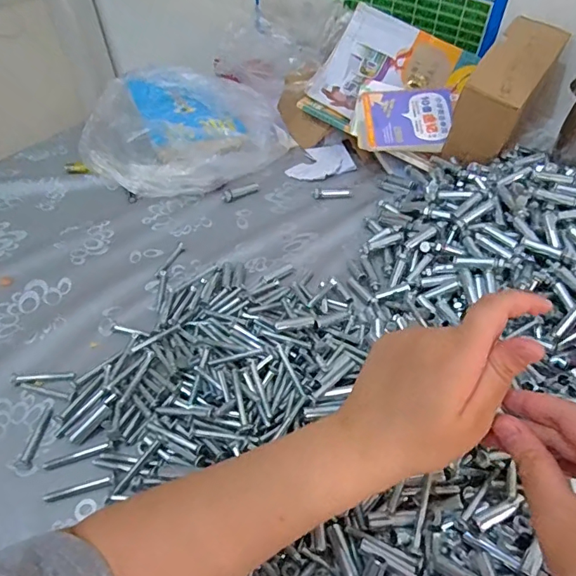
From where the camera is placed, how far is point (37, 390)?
44.4cm

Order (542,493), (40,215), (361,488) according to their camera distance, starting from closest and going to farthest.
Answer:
1. (542,493)
2. (361,488)
3. (40,215)

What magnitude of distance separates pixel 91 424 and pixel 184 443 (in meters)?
0.09

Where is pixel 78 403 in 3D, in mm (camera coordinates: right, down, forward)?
(-188, 103, 432)

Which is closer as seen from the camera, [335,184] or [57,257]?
[57,257]

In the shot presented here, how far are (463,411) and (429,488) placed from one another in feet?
0.44

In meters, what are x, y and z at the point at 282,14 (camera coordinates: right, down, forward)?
(-0.010, -0.511, 0.882)

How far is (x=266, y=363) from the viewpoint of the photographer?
43.9 centimetres

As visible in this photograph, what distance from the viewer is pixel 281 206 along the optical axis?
2.103 ft

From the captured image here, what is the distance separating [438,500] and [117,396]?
0.28 m

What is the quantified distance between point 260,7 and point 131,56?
44.4cm

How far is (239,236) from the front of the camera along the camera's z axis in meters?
0.60

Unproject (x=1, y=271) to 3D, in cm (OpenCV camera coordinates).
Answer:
(-32.8, -1.9, 55.1)

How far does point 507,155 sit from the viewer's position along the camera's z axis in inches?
23.50

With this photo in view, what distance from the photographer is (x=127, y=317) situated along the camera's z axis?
508 millimetres

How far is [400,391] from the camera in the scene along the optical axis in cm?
24.7

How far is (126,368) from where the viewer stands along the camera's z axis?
0.45 meters

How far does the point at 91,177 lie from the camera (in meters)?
0.68

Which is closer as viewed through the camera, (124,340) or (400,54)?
(124,340)

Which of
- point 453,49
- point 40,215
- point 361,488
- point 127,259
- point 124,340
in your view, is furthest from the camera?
point 453,49

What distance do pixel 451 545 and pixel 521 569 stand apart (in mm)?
45

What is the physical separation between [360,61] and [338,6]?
0.369 feet

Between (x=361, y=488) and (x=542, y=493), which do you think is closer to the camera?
(x=542, y=493)
